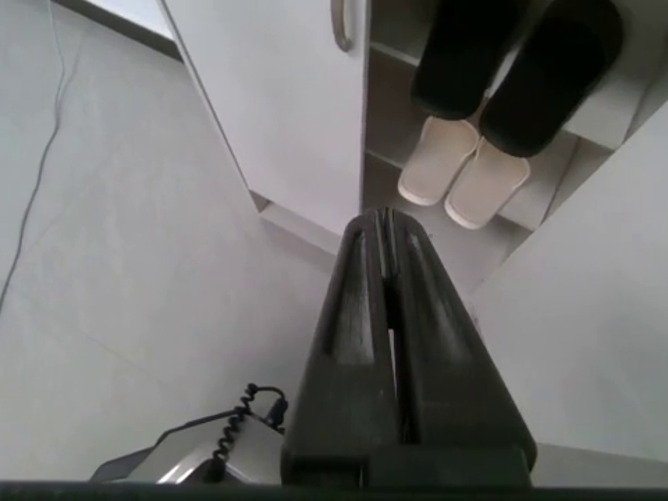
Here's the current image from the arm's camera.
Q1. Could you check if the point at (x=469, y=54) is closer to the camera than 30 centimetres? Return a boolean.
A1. false

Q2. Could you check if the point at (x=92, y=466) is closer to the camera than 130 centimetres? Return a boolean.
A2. true

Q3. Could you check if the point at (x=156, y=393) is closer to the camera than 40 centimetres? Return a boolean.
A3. false

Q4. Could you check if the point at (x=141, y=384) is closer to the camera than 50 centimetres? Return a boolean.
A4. false

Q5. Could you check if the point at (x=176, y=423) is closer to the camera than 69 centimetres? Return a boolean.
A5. false

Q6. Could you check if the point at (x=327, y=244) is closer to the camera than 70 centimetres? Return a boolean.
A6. false

